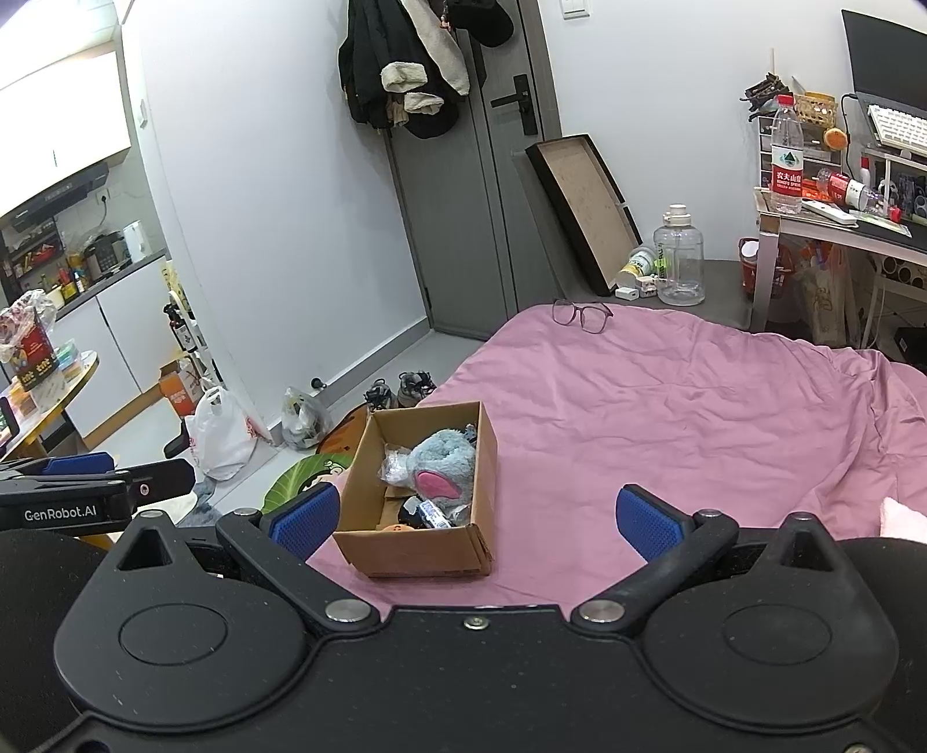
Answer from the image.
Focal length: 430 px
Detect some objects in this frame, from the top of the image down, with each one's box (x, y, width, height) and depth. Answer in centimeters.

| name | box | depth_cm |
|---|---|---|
| black jacket | [338, 0, 124, 129] | 102.6 |
| black cap | [448, 0, 66, 47] | 97.7 |
| water bottle | [770, 94, 34, 120] | 51.2 |
| water bottle | [654, 204, 51, 102] | 87.8 |
| eyeglasses | [552, 299, 62, 35] | 82.6 |
| cardboard box | [159, 361, 44, 57] | 160.9 |
| white plastic bag | [185, 387, 73, 94] | 134.2 |
| white plastic bag | [282, 387, 50, 63] | 137.8 |
| cardboard box | [334, 403, 163, 174] | 50.4 |
| blue plush toy | [407, 429, 69, 84] | 46.8 |

